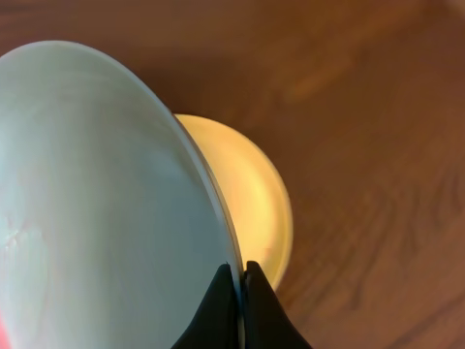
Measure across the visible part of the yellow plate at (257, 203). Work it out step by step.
Real size ≈ 13.5 cm
Edges: (217, 122), (284, 271)
Size in the image = √((284 - 217)² + (271 - 122)²) = 163 px
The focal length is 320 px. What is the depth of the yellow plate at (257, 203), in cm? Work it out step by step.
Distance from the camera = focal length · real size / size in the image = 320 · 13.5 / 163 = 26.5 cm
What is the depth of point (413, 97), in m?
0.324
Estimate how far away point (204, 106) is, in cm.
30.4
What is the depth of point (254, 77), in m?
0.321
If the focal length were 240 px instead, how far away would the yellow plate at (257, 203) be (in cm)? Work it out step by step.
Distance from the camera = focal length · real size / size in the image = 240 · 13.5 / 163 = 19.9 cm
